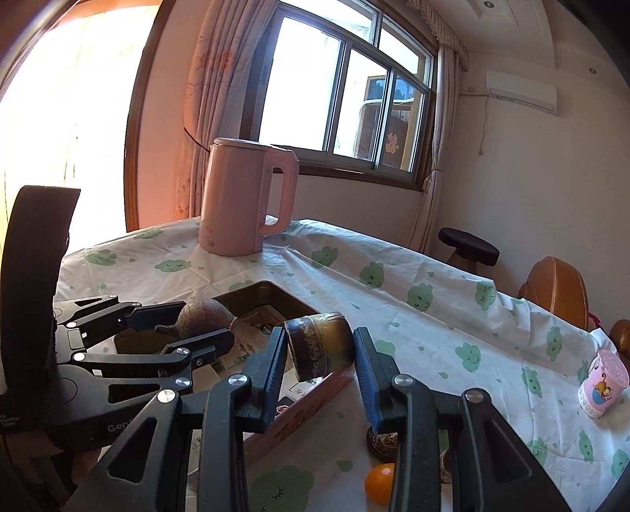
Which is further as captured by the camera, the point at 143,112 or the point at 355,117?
the point at 355,117

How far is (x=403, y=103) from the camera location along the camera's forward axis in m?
1.668

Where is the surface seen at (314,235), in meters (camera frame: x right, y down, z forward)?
(-0.007, -0.072, 0.479)

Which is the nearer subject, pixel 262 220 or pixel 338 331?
pixel 338 331

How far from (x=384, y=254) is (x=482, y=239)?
2172 mm

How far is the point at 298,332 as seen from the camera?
4.35 inches

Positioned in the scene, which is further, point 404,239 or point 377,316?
point 404,239

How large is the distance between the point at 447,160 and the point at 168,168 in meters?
2.460

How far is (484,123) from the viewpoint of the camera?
1655 millimetres

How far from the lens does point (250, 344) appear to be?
0.252 meters

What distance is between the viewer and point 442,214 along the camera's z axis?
224.1 centimetres

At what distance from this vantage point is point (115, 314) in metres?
0.126

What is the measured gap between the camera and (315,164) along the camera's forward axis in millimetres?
1338

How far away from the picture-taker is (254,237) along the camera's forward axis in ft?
1.481

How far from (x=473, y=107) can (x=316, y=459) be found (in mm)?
2875

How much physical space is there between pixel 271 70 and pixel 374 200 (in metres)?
1.203

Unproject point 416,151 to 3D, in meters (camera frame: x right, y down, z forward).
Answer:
(0.928, -1.133, 1.938)

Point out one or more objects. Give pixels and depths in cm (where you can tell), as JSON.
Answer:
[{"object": "pink printed cup", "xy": [603, 384]}, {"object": "tin", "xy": [311, 398], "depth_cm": 16.5}]
